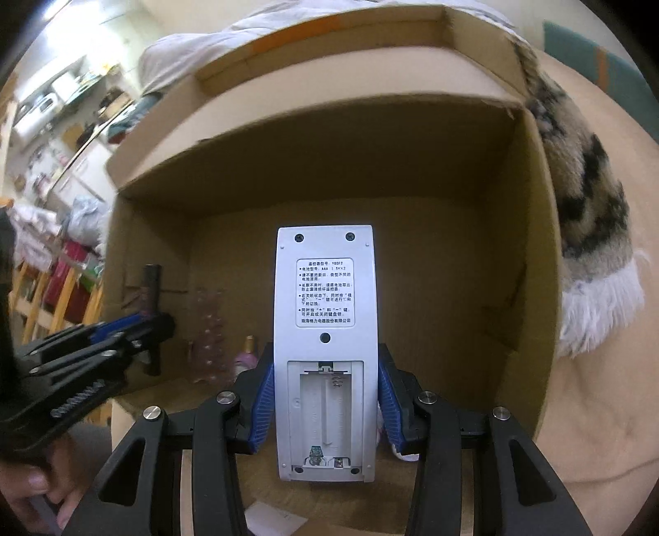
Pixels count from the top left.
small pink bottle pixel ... (247,359)
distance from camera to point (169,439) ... 2.3 in
